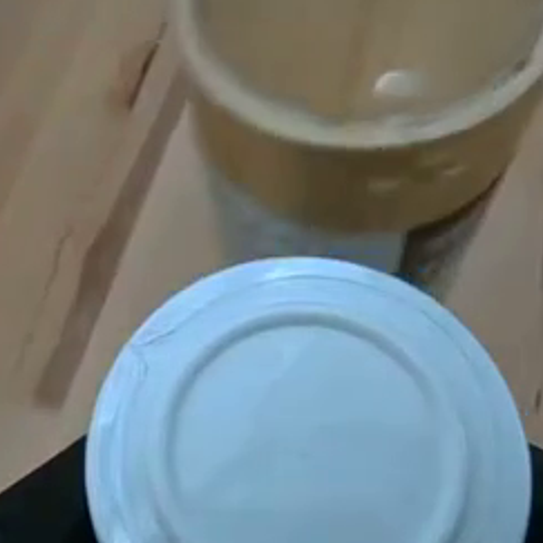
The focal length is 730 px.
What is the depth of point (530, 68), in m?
0.10
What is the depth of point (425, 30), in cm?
10.6
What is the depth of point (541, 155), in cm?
21.7
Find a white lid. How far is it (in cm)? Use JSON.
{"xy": [309, 463], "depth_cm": 7.1}
